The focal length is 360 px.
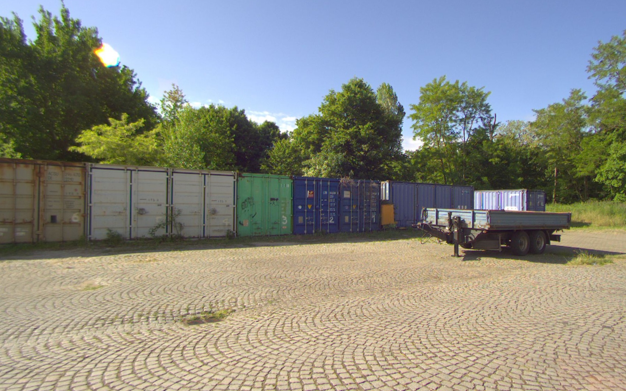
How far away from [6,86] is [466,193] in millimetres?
33213

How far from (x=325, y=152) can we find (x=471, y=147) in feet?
56.5

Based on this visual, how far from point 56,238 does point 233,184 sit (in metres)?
5.87

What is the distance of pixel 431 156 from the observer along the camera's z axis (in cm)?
4506

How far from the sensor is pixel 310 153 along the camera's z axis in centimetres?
4023

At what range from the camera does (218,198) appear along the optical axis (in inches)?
554

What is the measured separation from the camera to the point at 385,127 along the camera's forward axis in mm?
36852

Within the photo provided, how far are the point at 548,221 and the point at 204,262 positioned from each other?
11.1 metres

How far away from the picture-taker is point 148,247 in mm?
10870

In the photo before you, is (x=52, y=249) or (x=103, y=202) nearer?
(x=52, y=249)

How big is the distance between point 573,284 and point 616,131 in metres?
40.0

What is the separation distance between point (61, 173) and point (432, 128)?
37853 mm

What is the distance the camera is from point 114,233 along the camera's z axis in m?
12.1

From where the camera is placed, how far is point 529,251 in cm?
1167

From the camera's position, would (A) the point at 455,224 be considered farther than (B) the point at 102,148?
No

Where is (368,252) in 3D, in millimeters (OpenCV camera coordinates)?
(1639, 1609, 10654)

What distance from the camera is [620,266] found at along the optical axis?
841 cm

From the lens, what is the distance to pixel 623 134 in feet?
117

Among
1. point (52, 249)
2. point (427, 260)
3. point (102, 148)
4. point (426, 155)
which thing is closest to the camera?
point (427, 260)

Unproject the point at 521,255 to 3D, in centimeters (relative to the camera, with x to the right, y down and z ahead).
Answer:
(613, 170, 1039)

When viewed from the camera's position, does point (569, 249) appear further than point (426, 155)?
No

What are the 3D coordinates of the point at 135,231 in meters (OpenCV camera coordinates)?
(-6.05, 1.20, 12.62)

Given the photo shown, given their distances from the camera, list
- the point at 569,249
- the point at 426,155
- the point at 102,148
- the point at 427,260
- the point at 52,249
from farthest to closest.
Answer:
the point at 426,155
the point at 102,148
the point at 569,249
the point at 52,249
the point at 427,260
